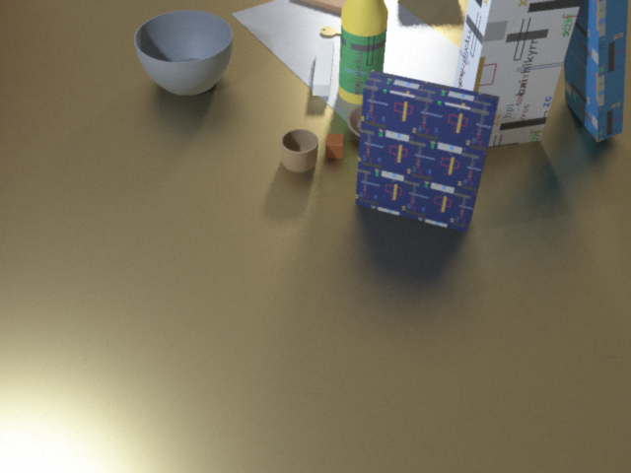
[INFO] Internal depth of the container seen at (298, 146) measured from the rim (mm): 24 millimetres
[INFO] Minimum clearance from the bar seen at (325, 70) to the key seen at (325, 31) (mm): 38 millimetres
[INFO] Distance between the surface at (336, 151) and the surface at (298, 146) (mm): 49 millimetres
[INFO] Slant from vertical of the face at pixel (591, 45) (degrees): 17°
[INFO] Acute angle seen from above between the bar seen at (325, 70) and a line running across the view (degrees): 86°
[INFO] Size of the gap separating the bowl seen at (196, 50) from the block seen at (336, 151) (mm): 171 millimetres
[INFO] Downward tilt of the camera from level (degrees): 47°
